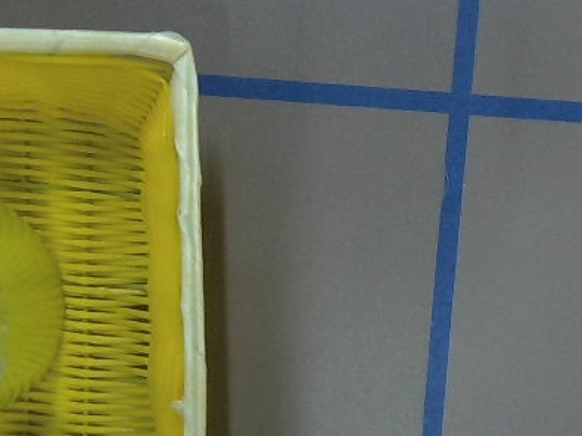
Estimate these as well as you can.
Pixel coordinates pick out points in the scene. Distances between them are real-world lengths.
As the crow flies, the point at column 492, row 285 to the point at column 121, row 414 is 194 mm.
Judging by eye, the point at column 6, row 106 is 334 mm from the camera.
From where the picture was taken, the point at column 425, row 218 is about 333 mm away.
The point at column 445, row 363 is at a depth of 334 mm.
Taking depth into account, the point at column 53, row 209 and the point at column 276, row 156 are 110 mm apart.
